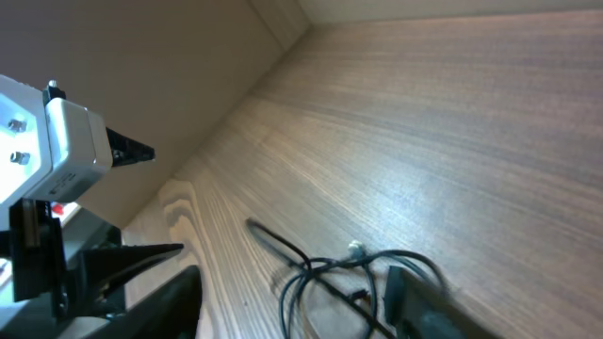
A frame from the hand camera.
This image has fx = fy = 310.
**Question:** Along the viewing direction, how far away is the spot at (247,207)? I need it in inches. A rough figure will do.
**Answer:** 22

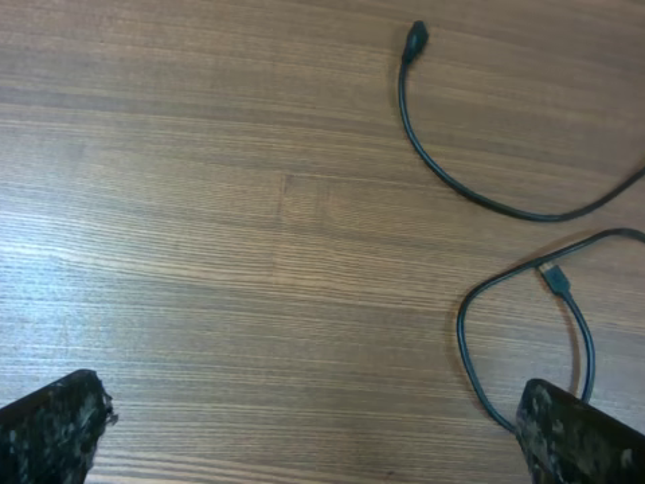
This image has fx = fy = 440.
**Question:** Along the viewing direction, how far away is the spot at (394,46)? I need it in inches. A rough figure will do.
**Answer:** 17

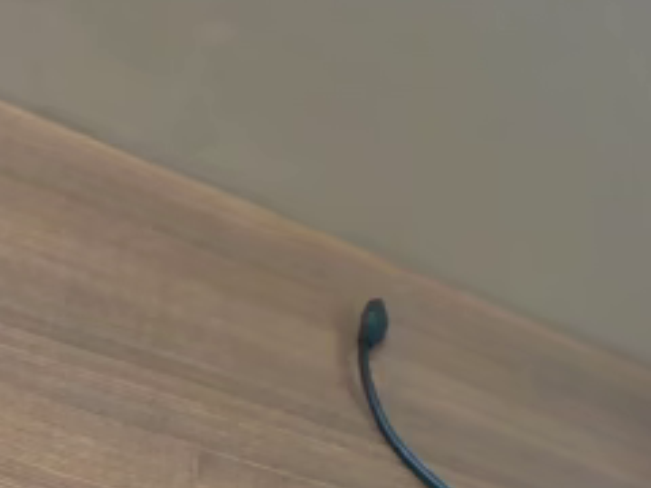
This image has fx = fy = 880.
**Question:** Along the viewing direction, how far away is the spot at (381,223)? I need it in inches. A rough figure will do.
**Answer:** 26

